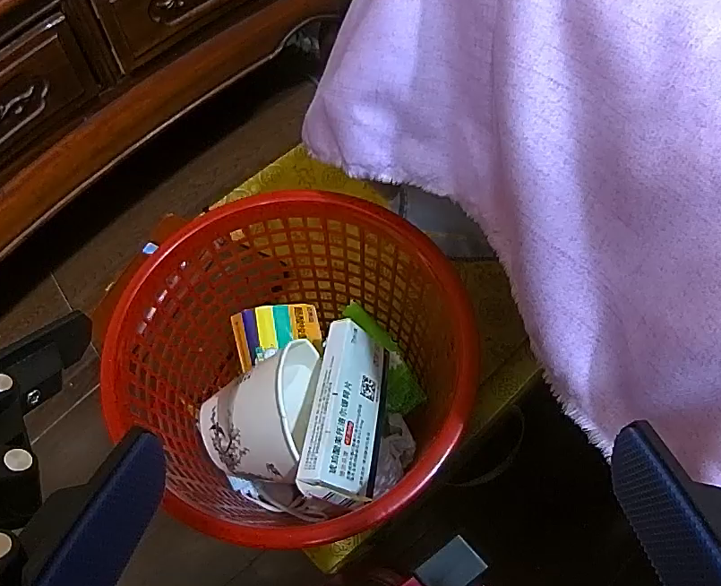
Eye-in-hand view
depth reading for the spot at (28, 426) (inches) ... 24.6
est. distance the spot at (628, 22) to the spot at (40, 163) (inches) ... 22.9
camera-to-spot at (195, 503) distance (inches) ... 10.3
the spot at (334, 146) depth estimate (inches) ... 12.1
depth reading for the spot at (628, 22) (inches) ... 6.2
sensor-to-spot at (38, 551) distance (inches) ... 2.7
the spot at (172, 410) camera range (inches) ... 13.4
